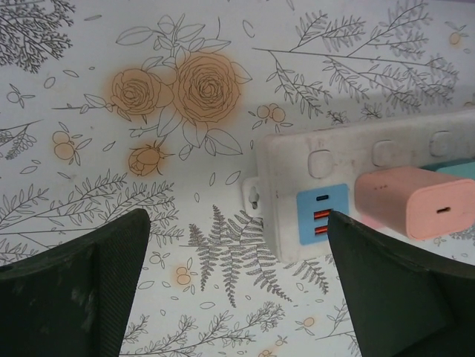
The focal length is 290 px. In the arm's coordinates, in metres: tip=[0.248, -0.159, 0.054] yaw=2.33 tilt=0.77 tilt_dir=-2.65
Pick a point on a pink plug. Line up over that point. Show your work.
Pink plug: at (421, 204)
Spot straight below the gripper: (221, 198)
Error right in the image ≈ 0.083 m
Error up in the image ≈ 0.008 m, ignoring height (the point only appears below the landing spot because of the viewpoint)
Image right, in the arm's axes = (cos(yaw), sin(yaw)) = (cos(2.33), sin(2.33)) = (-0.688, 0.725)
Image up, in the arm's axes = (-sin(yaw), cos(yaw)) = (-0.725, -0.688)
Move = error right · image right + error up · image up = 0.083 · (-0.688, 0.725) + 0.008 · (-0.725, -0.688) = (-0.063, 0.055) m
Goal = tip + move = (0.248, -0.159) + (-0.063, 0.055) = (0.185, -0.104) m
Length of the move = √((-0.063)² + 0.055²) = 0.084 m
Lined up before moving (within 0.02 m)? 0.084 ≥ 0.02, so no
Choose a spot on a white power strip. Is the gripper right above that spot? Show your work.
White power strip: at (297, 163)
Spot straight below the gripper: (221, 198)
Error right in the image ≈ 0.039 m
Error up in the image ≈ 0.025 m
Image right, in the arm's axes = (cos(yaw), sin(yaw)) = (cos(2.33), sin(2.33)) = (-0.688, 0.725)
Image up, in the arm's axes = (-sin(yaw), cos(yaw)) = (-0.725, -0.688)
Move = error right · image right + error up · image up = 0.039 · (-0.688, 0.725) + 0.025 · (-0.725, -0.688) = (-0.045, 0.011) m
Goal = tip + move = (0.248, -0.159) + (-0.045, 0.011) = (0.203, -0.148) m
Length of the move = √((-0.045)² + 0.011²) = 0.046 m
Lined up (within 0.02 m)? 0.046 ≥ 0.02, so no
